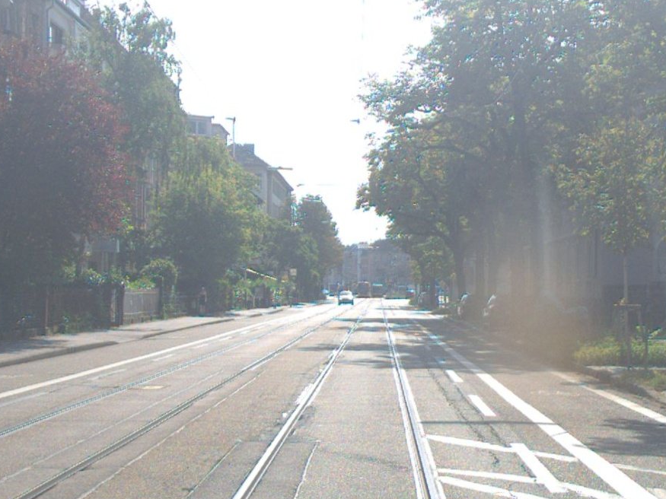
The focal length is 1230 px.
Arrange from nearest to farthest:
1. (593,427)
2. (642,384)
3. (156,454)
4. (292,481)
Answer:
(292,481)
(156,454)
(593,427)
(642,384)

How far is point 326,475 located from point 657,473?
2.87 m

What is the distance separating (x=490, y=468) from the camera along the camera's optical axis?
35.8 feet

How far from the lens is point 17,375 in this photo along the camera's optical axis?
23831 mm

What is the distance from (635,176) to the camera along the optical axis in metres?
26.6

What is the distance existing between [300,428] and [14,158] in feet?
80.7

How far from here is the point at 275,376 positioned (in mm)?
22985

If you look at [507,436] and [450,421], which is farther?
[450,421]

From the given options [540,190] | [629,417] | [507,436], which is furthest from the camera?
[540,190]

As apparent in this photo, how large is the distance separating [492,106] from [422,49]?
10.9 ft

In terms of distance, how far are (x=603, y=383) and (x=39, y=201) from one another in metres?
20.0

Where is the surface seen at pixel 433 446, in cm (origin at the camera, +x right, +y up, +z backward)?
(102, -190, -1234)

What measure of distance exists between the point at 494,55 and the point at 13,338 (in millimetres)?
17777

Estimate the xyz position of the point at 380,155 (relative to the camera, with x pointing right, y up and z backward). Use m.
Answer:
(2.46, 4.60, -63.53)

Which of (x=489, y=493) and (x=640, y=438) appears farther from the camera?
(x=640, y=438)

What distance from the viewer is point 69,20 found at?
215ft

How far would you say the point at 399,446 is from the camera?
12416 millimetres

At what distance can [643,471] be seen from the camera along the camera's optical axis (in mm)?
10596

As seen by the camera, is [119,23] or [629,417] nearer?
[629,417]

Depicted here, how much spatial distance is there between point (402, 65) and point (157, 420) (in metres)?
32.5

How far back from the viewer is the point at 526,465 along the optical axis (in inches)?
427

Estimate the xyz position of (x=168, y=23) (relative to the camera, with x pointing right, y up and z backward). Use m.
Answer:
(-7.38, 9.73, -56.10)

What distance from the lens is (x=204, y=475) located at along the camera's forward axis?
10.3 metres
